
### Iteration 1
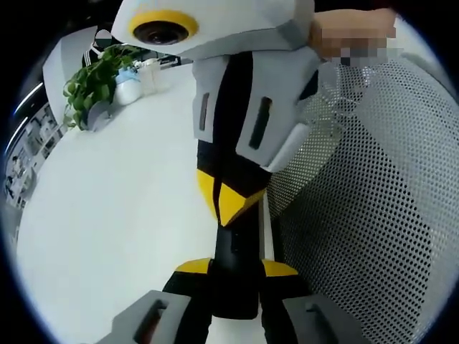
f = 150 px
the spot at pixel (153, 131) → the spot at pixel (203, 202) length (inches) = 8
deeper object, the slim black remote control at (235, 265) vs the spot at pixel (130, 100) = spot at pixel (130, 100)

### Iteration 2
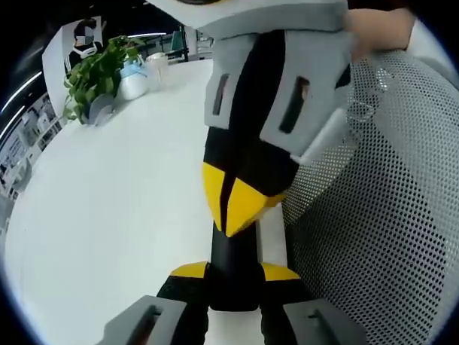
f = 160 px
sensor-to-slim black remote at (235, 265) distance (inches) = 4
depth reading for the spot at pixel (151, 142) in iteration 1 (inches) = 9
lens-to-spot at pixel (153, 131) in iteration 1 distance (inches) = 10
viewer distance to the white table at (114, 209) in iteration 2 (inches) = 6
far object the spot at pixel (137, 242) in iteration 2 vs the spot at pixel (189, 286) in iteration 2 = spot at pixel (137, 242) in iteration 2
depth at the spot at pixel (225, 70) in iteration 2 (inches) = 3
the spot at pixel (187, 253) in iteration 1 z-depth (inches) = 5
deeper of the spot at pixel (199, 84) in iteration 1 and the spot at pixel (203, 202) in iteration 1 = spot at pixel (203, 202) in iteration 1
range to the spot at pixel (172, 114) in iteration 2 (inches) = 12
